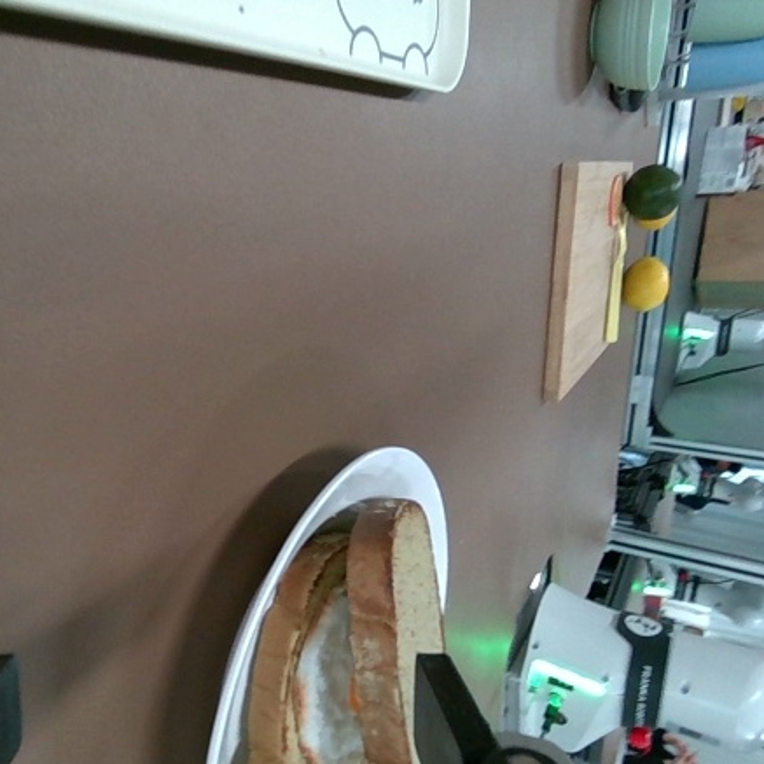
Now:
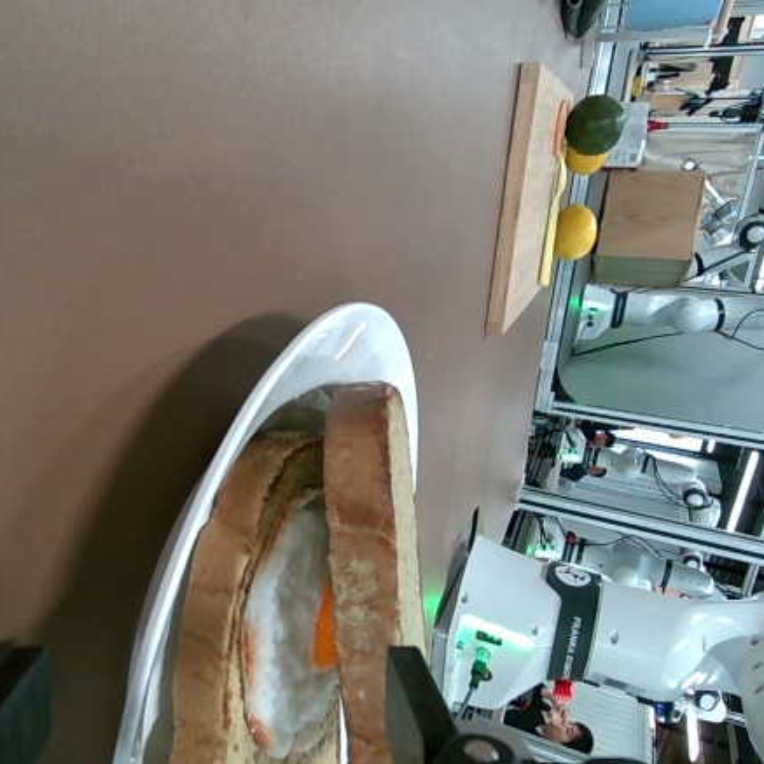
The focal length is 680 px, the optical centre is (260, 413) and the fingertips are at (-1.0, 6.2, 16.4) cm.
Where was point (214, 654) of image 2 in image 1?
[275, 700]
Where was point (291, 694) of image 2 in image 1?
[332, 730]
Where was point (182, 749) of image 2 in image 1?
out of view
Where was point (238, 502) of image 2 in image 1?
[292, 592]
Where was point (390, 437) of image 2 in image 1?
[396, 550]
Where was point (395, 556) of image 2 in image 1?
[395, 636]
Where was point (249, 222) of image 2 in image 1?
[299, 394]
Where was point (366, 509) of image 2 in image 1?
[375, 604]
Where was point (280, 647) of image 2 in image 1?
[323, 696]
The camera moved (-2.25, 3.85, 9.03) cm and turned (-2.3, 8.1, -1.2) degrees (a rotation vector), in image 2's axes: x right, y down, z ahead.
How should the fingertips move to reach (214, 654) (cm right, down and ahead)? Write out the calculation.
In image 1: (275, 700)
Lens distortion: small
Corrected for the turn = (275, 700) rotated by (2.3, -8.1, 1.2) degrees = (173, 670)
Shift in x = 173 - 214 = -41 px
Pixels from centre = 173 - 260 = -87 px
Depth = (focal length × move right - pixels from centre × move ahead) / shift = (680 × (-2.25) - (-87) × 9.03) / (-41) = (-1530 - (-785.61)) / (-41) = -744.39 / (-41) = 18.2 cm
Right of the camera = (x - centre x) × depth / focal length = (214 - 260) × 18.2 / 680 = -1.2 cm
Down from the camera = (y - centre y) × depth / focal length = (654 - 413) × 18.2 / 680 = 6.5 cm
Offset = (right, down, depth) - fingertips = (-1.2, 6.5, 18.2) - (-1.0, 6.2, 16.4) = (-0.2, 0.3, 1.8) cm
If I closed now, would that point be between the fingertips? no
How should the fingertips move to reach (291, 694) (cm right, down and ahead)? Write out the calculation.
In image 1: (332, 730)
Lens distortion: small
Corrected for the turn = (332, 730) rotated by (2.3, -8.1, 1.2) degrees = (229, 696)
Shift in x = 229 - 291 = -62 px
Pixels from centre = 229 - 260 = -31 px
Depth = (focal length × move right - pixels from centre × move ahead) / shift = (680 × (-2.25) - (-31) × 9.03) / (-62) = (-1530 - (-279.93)) / (-62) = -1250.07 / (-62) = 20.2 cm
Right of the camera = (x - centre x) × depth / focal length = (291 - 260) × 20.2 / 680 = 0.9 cm
Down from the camera = (y - centre y) × depth / focal length = (694 - 413) × 20.2 / 680 = 8.3 cm
Offset = (right, down, depth) - fingertips = (0.9, 8.3, 20.2) - (-1.0, 6.2, 16.4) = (1.9, 2.1, 3.8) cm
If I closed now, would that point be between the fingertips? no
